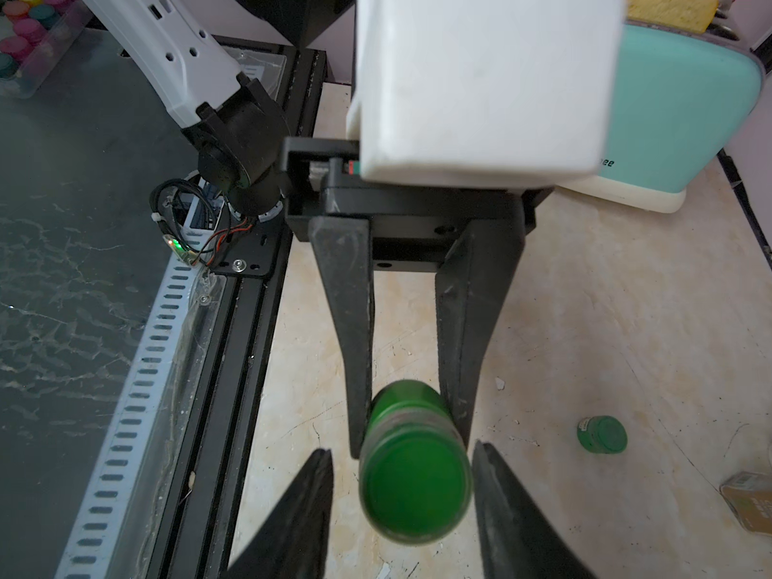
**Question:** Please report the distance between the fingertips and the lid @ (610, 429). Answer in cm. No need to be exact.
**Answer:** around 33 cm

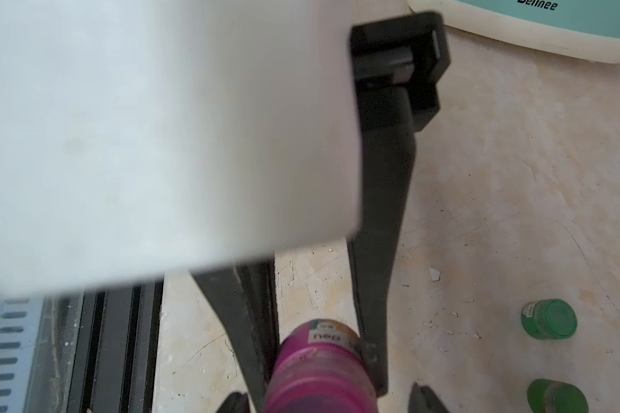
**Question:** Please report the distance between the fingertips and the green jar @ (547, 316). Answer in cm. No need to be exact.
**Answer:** around 31 cm

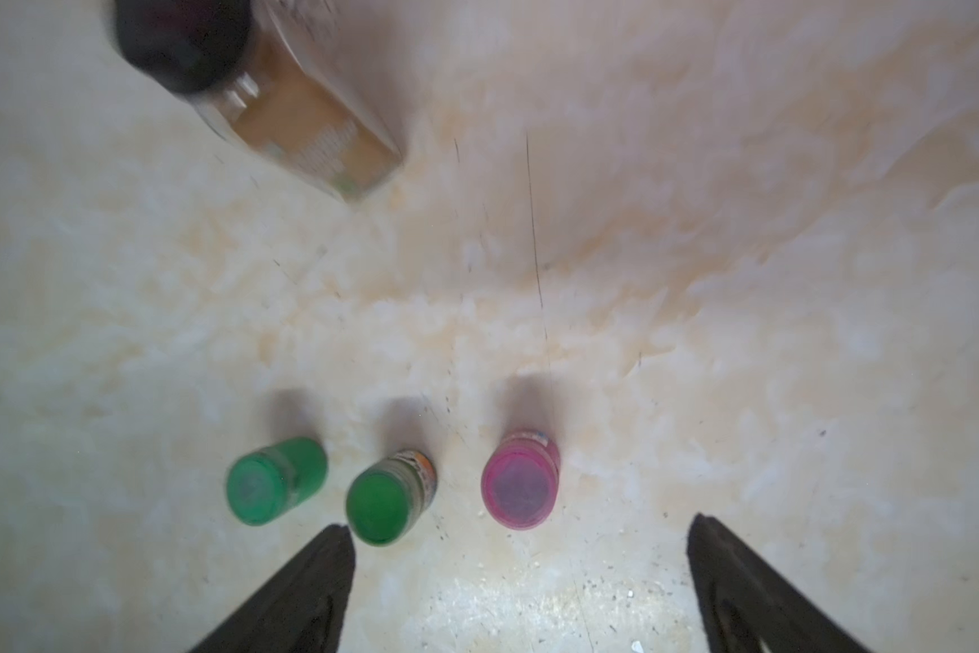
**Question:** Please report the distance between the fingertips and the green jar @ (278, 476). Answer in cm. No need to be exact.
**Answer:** around 15 cm

